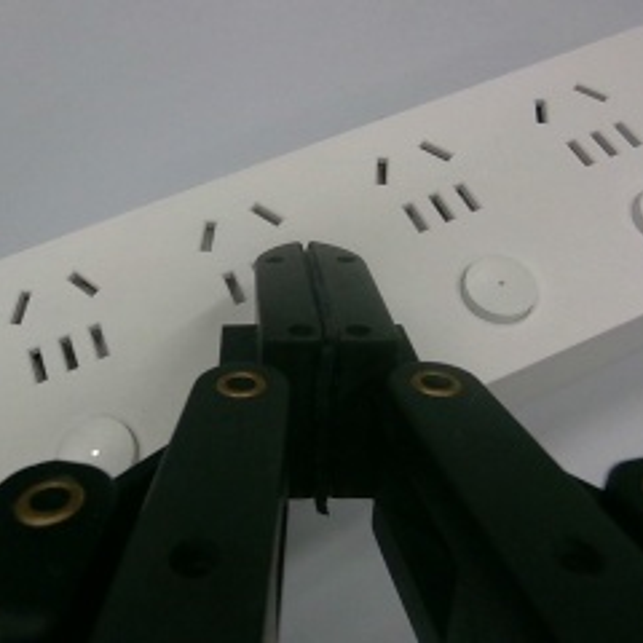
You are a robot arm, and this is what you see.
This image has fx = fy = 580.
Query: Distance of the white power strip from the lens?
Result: 5.0 in
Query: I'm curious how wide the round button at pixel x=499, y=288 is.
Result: 0.6 in
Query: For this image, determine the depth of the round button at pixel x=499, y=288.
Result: 4.6 in
